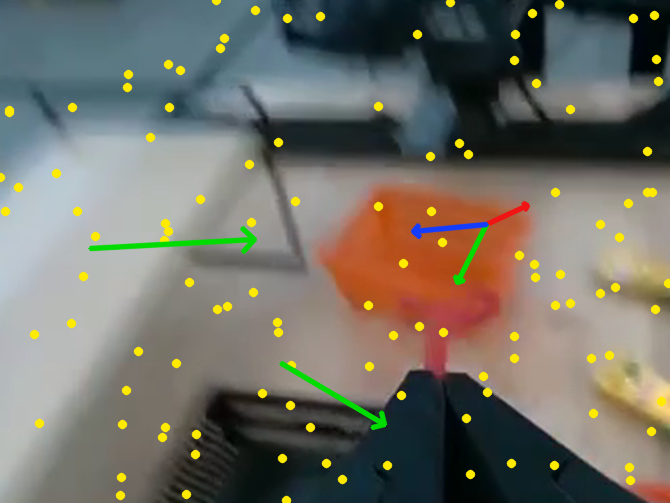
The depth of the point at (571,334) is 51.9 centimeters.
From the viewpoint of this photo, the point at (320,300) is 59.9 centimeters away.
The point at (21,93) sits 302.0 centimeters from the camera.
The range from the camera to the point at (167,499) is 41.2 centimeters.
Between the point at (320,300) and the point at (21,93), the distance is 288.0 centimeters.
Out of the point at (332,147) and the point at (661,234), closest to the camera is the point at (661,234).
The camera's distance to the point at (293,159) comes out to 78.9 centimeters.
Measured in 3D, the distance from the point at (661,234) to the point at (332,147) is 36.9 centimeters.
